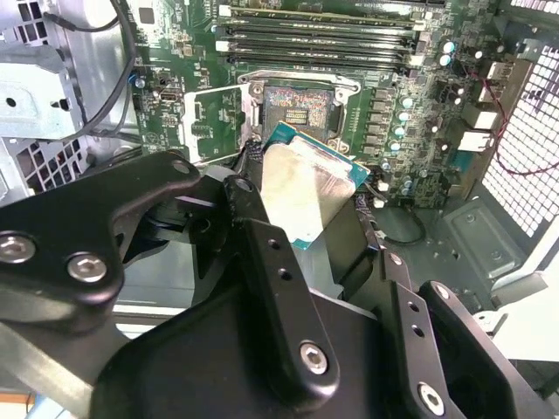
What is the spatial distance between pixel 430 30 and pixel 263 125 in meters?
0.15

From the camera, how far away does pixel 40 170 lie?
0.28 m

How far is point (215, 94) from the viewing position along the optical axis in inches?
11.68

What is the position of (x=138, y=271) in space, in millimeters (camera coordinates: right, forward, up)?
(-107, 265, -49)

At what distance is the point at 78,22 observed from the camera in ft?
0.91

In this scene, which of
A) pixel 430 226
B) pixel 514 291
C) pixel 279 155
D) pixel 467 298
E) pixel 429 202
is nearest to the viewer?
pixel 279 155

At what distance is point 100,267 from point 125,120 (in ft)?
0.99

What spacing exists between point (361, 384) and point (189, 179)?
6.8 cm

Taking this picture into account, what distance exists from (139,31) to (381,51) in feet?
0.62

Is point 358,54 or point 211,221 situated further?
point 358,54

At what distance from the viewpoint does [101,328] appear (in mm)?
62

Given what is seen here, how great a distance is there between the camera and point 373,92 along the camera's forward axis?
0.953 ft

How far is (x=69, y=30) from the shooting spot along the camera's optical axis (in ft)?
0.92

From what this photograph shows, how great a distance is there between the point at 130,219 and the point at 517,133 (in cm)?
28.3

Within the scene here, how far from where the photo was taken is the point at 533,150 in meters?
0.24

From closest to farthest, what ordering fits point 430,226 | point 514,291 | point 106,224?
point 106,224 < point 514,291 < point 430,226

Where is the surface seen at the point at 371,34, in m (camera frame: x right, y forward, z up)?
(0.072, 0.264, 0.133)

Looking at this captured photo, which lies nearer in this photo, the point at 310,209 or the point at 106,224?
the point at 106,224

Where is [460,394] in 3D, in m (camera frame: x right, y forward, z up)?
(0.048, 0.090, -0.049)

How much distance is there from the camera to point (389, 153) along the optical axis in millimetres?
324

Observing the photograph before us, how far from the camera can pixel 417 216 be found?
0.35m

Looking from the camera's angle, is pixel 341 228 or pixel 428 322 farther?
pixel 341 228

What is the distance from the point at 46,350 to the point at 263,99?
0.27 m
